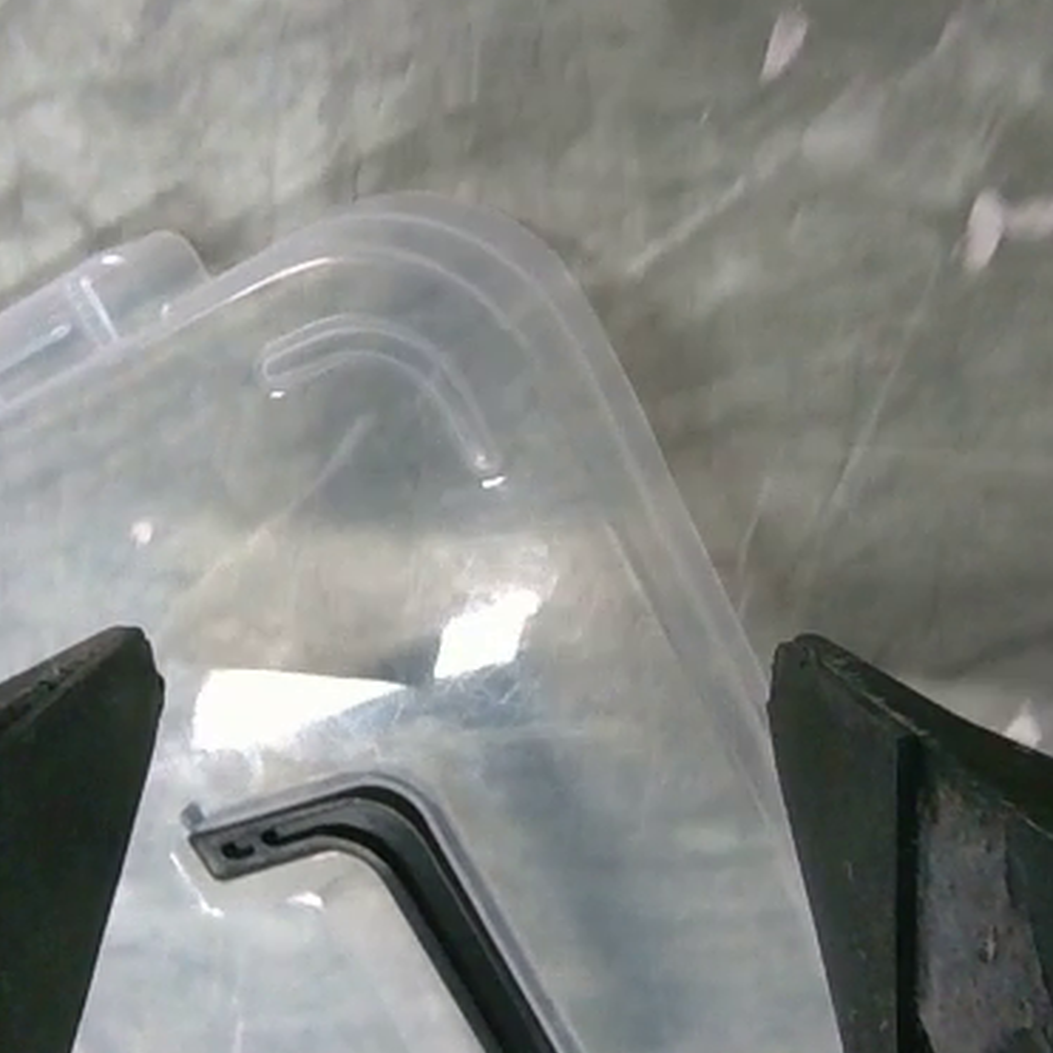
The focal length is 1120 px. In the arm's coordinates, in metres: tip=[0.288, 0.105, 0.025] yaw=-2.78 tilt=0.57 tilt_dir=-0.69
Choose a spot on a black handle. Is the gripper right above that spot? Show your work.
Black handle: at (367, 821)
Spot straight below the gripper: (519, 588)
Error right in the picture ≈ -0.025 m
Error up in the picture ≈ -0.045 m
Picture right, in the arm's axes = (cos(yaw), sin(yaw)) = (cos(-2.78), sin(-2.78)) = (-0.935, -0.354)
Picture up, in the arm's axes = (-sin(yaw), cos(yaw)) = (0.354, -0.935)
Move = error right * picture right + error up * picture up = -0.025 * (-0.935, -0.354) + (-0.045) * (0.354, -0.935) = (0.007, 0.051) m
Goal = tip + move = (0.288, 0.105) + (0.007, 0.051) = (0.295, 0.156) m
Length of the move = sqrt(0.007^2 + 0.051^2) = 0.051 m
Lined up (within 0.02 m)? 0.051 >= 0.02, so no
